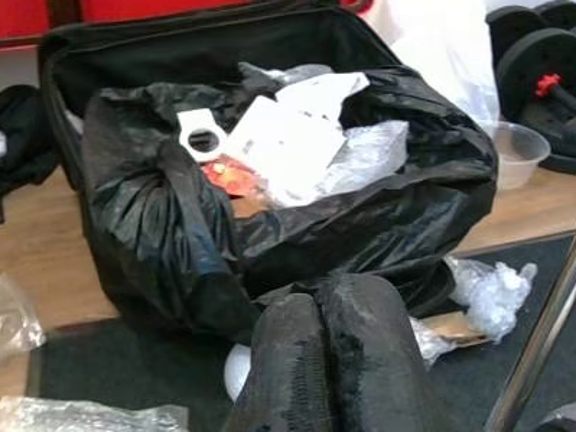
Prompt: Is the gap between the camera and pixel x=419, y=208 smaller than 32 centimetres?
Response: no

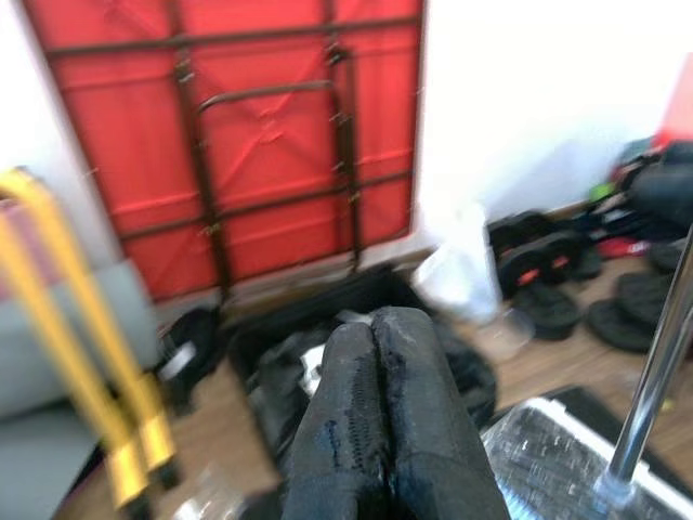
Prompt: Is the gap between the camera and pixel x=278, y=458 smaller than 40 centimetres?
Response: no

